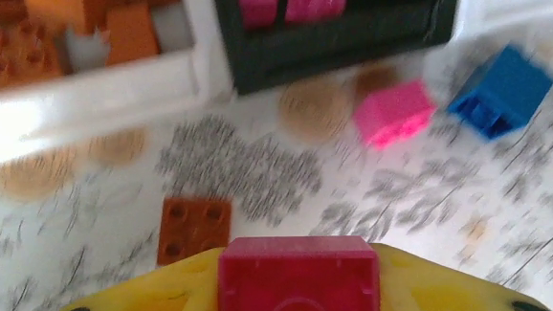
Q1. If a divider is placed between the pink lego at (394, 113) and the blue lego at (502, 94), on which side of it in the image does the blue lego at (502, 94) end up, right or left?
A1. right

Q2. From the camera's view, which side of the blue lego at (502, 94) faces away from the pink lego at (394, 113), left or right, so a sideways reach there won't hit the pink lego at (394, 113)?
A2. right

